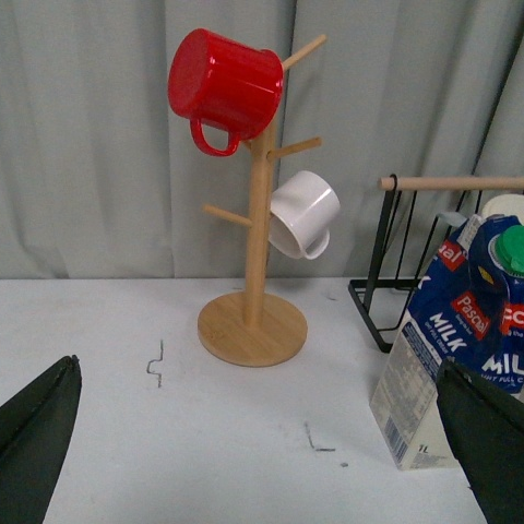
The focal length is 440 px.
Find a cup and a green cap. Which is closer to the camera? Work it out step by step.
Cup: at (306, 202), depth ≈ 43.6 cm
Green cap: at (522, 250), depth ≈ 26.1 cm
Depths: 26.1 < 43.6
Closer to the camera: green cap
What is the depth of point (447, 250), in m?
0.333
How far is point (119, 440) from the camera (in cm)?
38.0
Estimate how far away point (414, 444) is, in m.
0.343
